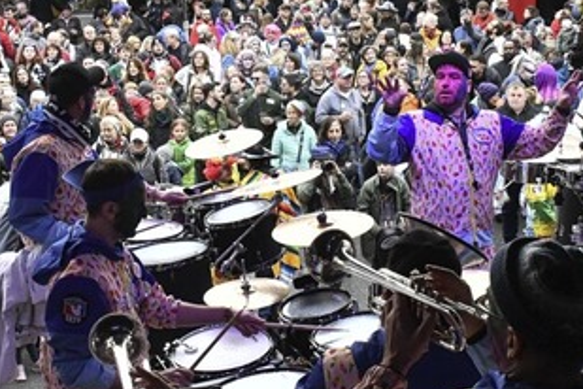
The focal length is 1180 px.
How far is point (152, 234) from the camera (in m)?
6.711
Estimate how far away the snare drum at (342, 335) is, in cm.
471.9
